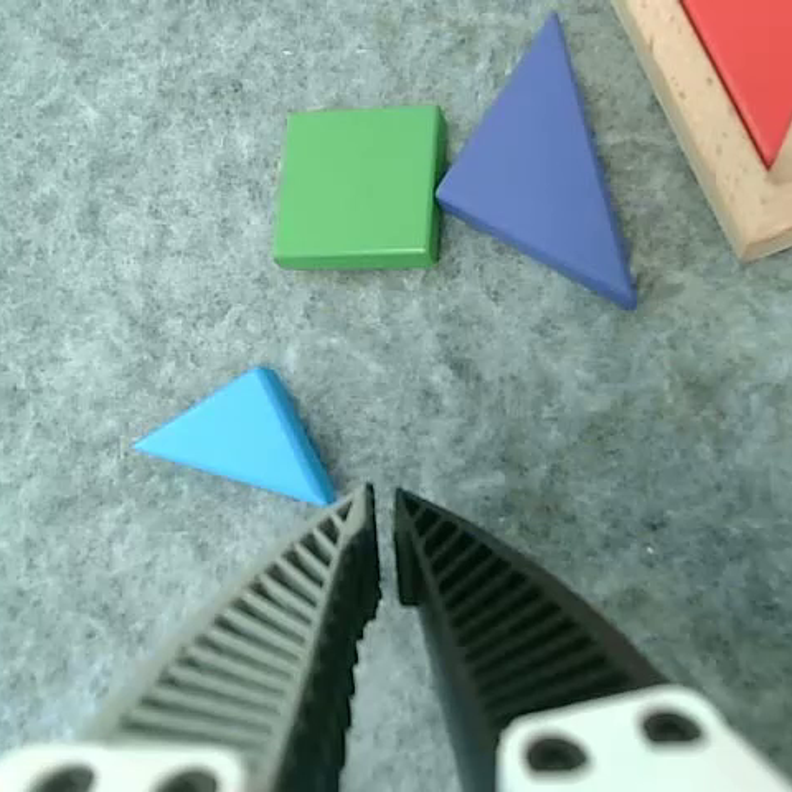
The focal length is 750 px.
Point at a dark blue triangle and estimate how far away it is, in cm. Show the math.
Pixel: (543, 165)
Edges: (441, 207), (599, 159)
Span in pixels = √((599 - 441)² + (207 - 159)²) = 165 px
Actual span ≈ 3.3 cm
Depth = focal length · actual span / span in pixels = 750 · 3.3 / 165 = 15.0 cm
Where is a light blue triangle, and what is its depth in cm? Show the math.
Pixel: (240, 436)
Edges: (232, 478), (266, 366)
Span in pixels = √((266 - 232)² + (478 - 366)²) = 117 px
Actual span ≈ 2.4 cm
Depth = focal length · actual span / span in pixels = 750 · 2.4 / 117 = 15.4 cm
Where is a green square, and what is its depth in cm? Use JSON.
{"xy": [362, 185], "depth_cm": 16.1}
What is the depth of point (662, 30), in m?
0.15
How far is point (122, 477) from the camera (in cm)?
16.2
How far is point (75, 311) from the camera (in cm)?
17.2
